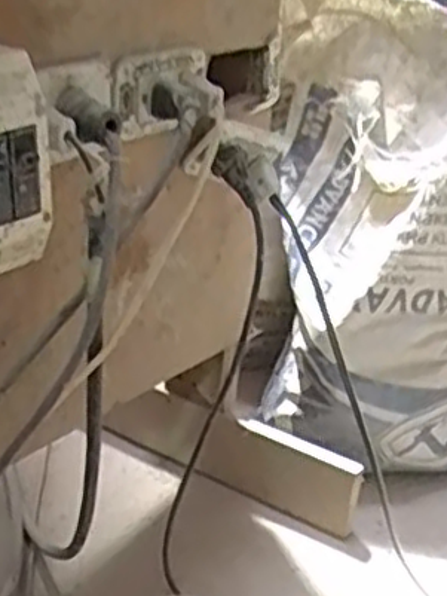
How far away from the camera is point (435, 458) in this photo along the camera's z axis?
42.02 inches

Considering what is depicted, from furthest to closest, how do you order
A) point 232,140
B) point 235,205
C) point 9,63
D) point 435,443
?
point 435,443 → point 235,205 → point 232,140 → point 9,63

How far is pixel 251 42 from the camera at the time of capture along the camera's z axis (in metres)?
0.86

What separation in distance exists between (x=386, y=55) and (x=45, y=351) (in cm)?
63.6

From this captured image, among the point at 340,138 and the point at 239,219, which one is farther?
the point at 340,138

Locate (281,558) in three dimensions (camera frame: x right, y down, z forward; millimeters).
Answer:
(67, 296, 979)

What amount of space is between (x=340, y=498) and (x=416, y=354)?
0.19m

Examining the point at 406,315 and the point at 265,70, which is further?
the point at 406,315

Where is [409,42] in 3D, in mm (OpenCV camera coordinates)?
(221, -301, 1124)

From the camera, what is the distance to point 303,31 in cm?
111.2

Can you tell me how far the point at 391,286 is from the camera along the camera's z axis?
3.232 ft

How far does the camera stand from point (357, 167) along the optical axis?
3.511 feet

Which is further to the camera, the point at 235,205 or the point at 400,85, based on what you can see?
the point at 400,85

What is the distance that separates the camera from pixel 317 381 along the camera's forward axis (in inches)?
41.31

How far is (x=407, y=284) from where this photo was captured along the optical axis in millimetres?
990

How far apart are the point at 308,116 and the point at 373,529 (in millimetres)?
506

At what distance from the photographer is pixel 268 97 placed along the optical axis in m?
0.90

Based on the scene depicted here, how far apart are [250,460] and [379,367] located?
0.19 meters

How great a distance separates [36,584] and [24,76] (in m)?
0.59

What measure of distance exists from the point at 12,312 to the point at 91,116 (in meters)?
0.17

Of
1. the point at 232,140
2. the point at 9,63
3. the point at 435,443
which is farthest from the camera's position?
the point at 435,443

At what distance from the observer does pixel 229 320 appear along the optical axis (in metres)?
0.98

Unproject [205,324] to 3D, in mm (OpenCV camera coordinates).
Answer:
(-19, 30, 950)
